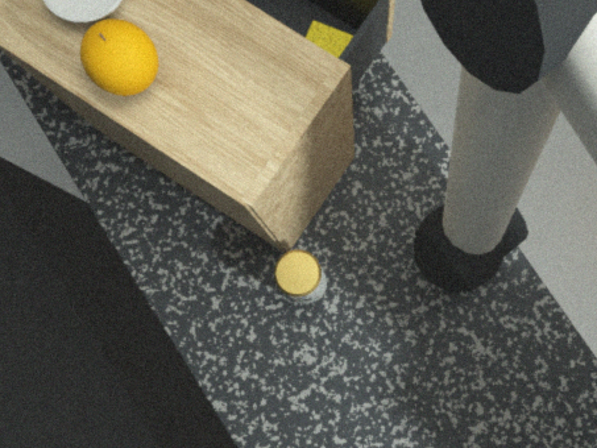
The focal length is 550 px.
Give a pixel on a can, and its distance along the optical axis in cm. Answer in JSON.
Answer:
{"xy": [301, 276], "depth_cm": 76.1}

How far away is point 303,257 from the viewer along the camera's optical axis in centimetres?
76.6

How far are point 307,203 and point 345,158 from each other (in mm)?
106

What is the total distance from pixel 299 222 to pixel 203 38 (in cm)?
29.3

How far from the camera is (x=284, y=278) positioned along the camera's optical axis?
763mm

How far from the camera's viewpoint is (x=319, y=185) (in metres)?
0.819

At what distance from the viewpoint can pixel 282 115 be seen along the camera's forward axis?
628 mm

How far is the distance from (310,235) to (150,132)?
33.3 cm

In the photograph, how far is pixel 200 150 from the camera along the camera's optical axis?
0.630 metres

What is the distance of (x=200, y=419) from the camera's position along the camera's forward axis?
145.9cm

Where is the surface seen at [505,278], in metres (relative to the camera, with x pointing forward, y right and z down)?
(0.845, 0.328, 0.086)

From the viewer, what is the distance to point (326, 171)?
2.653ft

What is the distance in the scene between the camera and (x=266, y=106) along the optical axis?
0.633 meters

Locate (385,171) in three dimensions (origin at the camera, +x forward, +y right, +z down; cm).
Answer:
(90.6, 14.3, -8.5)
